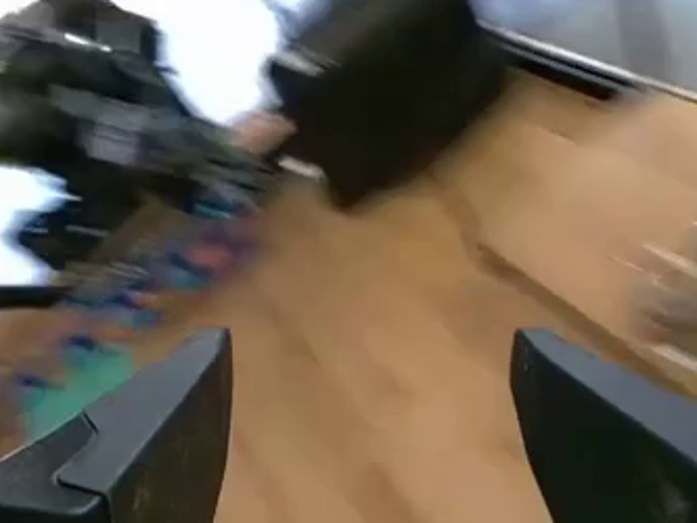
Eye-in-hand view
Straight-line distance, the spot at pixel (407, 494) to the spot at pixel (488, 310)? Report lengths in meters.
0.160 meters
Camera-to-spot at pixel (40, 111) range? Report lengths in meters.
0.519 meters
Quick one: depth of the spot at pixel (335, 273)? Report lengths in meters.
0.656 meters
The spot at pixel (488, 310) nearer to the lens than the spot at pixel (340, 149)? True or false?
true
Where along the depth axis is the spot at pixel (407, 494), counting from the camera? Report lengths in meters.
0.485 meters
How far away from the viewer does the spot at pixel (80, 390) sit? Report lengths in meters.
0.676 meters
